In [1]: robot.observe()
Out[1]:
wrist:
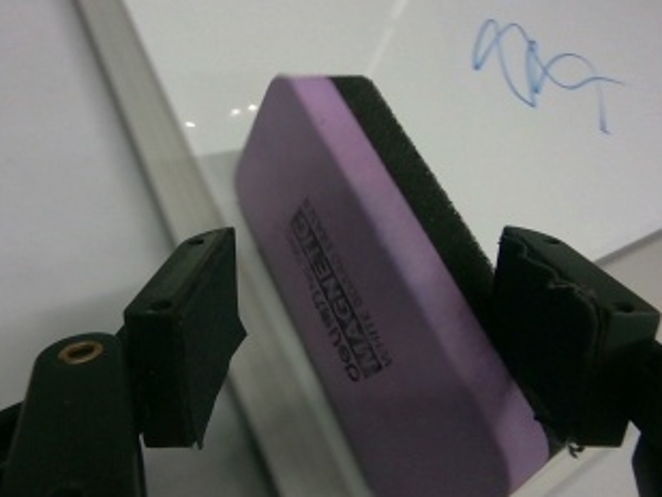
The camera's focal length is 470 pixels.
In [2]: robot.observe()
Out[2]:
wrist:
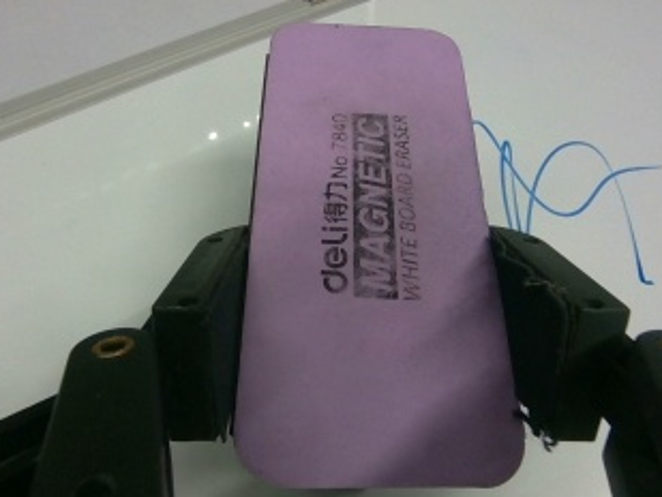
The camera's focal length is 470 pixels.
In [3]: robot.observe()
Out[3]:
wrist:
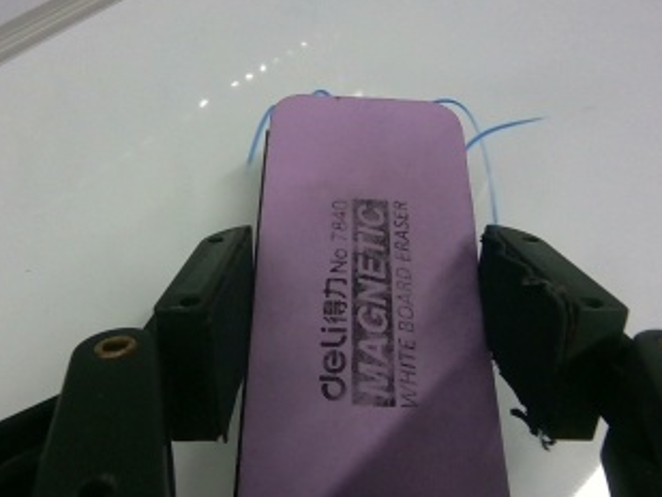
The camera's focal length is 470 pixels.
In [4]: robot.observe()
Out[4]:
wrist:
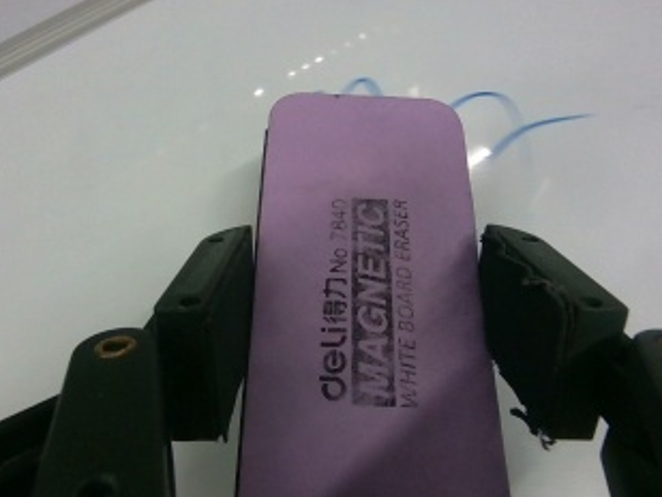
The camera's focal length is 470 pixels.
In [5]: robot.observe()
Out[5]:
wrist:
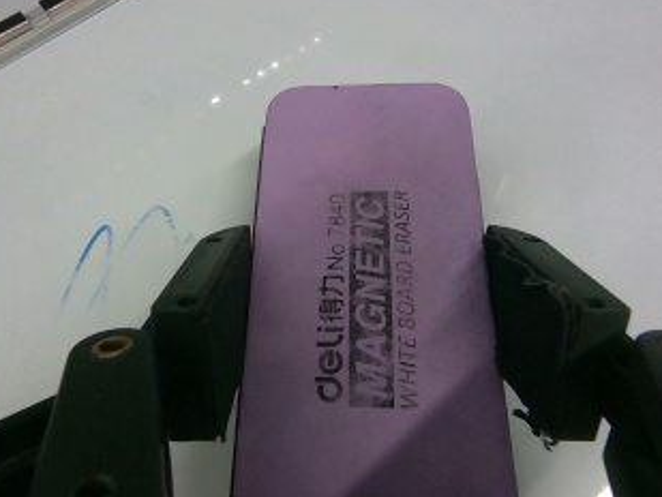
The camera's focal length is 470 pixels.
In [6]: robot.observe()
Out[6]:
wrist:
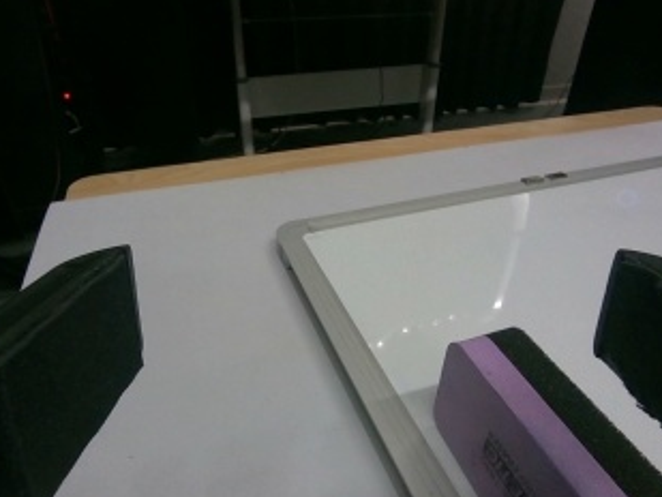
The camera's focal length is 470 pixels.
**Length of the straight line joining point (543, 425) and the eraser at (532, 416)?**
0.4 cm

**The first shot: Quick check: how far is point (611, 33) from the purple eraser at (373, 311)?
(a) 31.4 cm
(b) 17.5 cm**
a

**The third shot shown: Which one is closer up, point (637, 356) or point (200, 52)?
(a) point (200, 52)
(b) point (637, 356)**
b

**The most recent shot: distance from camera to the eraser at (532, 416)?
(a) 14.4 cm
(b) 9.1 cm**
a

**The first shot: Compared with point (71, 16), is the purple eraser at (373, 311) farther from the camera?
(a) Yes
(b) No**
b

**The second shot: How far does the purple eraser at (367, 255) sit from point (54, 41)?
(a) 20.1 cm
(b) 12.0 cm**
a

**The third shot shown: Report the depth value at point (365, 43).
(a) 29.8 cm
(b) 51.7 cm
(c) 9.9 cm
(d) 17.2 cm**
d

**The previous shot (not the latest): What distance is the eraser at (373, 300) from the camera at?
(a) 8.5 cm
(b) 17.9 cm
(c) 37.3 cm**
a

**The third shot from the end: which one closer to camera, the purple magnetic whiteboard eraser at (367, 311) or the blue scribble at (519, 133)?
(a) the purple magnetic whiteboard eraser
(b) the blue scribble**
a

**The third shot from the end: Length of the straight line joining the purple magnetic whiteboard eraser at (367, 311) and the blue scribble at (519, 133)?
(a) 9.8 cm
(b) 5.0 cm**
a

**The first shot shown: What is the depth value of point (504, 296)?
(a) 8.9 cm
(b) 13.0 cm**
a

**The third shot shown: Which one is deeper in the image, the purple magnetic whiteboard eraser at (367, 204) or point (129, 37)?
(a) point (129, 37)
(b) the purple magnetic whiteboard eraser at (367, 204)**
a

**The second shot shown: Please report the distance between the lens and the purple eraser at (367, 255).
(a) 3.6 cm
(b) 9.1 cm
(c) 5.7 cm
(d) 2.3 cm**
b

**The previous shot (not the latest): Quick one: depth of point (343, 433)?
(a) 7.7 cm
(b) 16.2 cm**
a

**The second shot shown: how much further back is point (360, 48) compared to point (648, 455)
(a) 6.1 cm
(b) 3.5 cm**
a

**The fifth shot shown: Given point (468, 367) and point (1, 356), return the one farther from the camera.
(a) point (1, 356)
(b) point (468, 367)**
a

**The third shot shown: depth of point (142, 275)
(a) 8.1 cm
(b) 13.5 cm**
b

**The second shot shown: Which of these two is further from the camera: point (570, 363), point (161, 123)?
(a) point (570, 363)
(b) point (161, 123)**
b

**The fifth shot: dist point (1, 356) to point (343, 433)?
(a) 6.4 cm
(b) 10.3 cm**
b

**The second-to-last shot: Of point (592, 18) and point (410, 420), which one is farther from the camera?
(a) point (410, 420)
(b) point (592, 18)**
b

